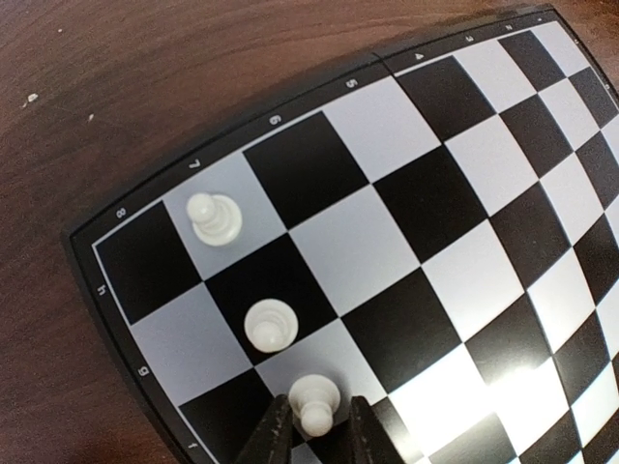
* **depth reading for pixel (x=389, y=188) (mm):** 106
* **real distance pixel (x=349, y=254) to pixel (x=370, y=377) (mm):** 41
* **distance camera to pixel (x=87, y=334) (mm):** 110
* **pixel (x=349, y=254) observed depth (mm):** 103
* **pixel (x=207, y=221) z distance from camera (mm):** 82
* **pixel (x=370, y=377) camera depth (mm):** 98
